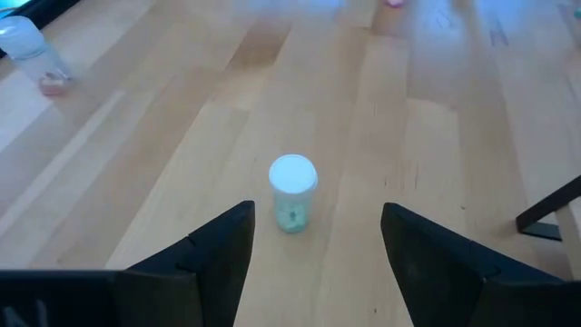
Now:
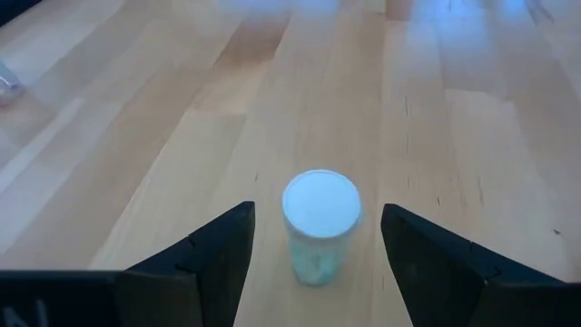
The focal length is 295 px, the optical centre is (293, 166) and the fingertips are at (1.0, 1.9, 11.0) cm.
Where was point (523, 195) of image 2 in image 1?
[446, 182]
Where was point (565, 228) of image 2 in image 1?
[469, 205]
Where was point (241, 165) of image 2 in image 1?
[243, 150]
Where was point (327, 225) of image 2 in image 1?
[295, 189]
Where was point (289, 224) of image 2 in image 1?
[274, 189]
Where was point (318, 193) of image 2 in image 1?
[291, 169]
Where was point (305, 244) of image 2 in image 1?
[285, 202]
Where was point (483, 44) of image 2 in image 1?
[446, 62]
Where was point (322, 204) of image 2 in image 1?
[293, 176]
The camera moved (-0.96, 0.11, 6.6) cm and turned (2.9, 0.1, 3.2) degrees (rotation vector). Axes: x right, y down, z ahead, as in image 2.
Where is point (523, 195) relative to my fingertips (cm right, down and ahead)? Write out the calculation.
Match in image 1: (446, 182)
Lens distortion: small
Corrected for the turn = (446, 182) rotated by (-2.9, -0.1, -3.2) degrees = (447, 188)
Shift in x = 447 - 523 = -76 px
Pixels from centre = 447 - 293 = 154 px
Depth = (focal length * move right - pixels from centre * move ahead) / shift = (295 * (-0.96) - 154 * 6.6) / (-76) = (-283.2 - 1016.4) / (-76) = -1299.6 / (-76) = 17.1 cm
Right of the camera ~ 13.5 cm
Down from the camera ~ 1.7 cm
Offset = (right, down, depth) - fingertips = (13.5, 1.7, 17.1) - (1.0, 1.9, 11.0) = (12.5, -0.2, 6.1) cm
Would closing now pinch that exact spot? no
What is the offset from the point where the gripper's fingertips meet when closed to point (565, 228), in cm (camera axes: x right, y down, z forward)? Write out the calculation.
Match in image 1: (469, 205)
Lens distortion: small
Corrected for the turn = (469, 205) rotated by (-2.9, -0.1, -3.2) degrees = (472, 210)
Shift in x = 472 - 565 = -93 px
Pixels from centre = 472 - 293 = 179 px
Depth = (focal length * move right - pixels from centre * move ahead) / shift = (295 * (-0.96) - 179 * 6.6) / (-93) = (-283.2 - 1181.4) / (-93) = -1464.6 / (-93) = 15.7 cm
Right of the camera ~ 14.7 cm
Down from the camera ~ 3.3 cm
Offset = (right, down, depth) - fingertips = (14.7, 3.3, 15.7) - (1.0, 1.9, 11.0) = (13.7, 1.4, 4.7) cm
Would closing now pinch that exact spot? no
